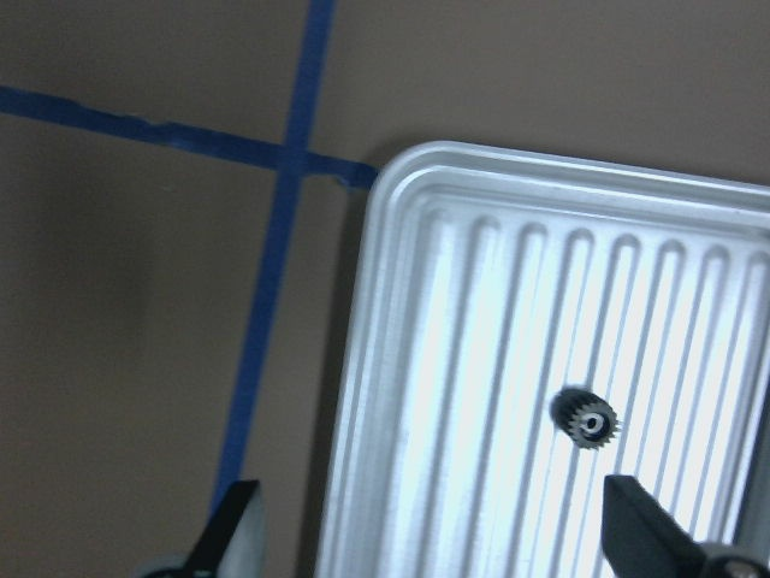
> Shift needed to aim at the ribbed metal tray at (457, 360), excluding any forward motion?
16 mm to the right and 25 mm up
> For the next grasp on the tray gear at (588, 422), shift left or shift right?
right
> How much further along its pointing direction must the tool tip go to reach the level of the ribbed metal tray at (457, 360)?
64 mm
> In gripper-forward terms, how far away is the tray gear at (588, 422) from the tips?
70 mm
